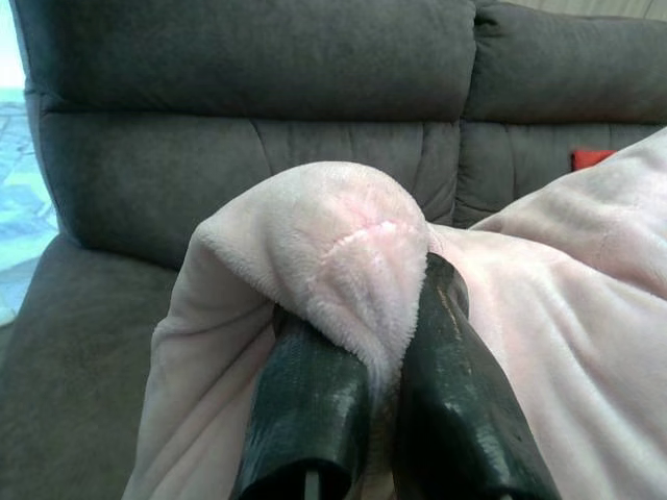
- distance camera to pixel column 440, row 47: 66.9 cm
- pixel column 44, row 149 camera depth: 53.2 cm
- depth reading for pixel column 581, row 113: 87.5 cm
- pixel column 323, row 229 depth from viewpoint: 6.2 cm
